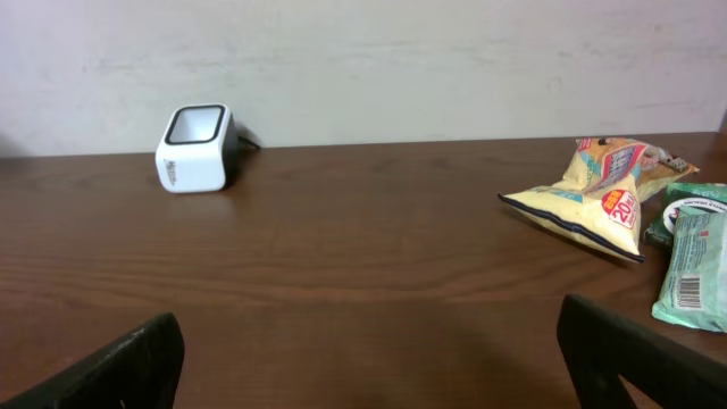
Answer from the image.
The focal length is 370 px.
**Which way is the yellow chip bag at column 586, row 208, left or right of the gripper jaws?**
right

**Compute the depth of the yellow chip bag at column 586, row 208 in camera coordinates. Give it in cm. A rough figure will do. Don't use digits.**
thirty-four centimetres

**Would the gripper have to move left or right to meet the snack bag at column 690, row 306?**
right

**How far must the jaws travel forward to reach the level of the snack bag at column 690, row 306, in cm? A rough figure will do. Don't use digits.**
fifteen centimetres

